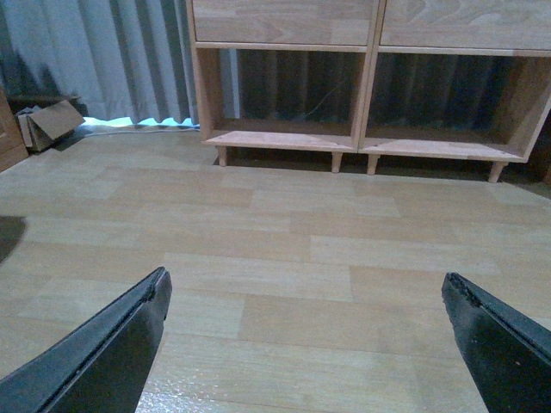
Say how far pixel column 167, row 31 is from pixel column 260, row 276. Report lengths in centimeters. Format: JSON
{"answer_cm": 122.0}
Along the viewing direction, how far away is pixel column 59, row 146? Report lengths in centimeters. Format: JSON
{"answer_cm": 153.8}
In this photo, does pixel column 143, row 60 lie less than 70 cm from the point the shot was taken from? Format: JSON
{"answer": false}
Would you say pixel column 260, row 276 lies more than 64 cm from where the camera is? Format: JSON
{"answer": true}
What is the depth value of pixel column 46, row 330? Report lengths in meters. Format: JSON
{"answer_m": 0.695}
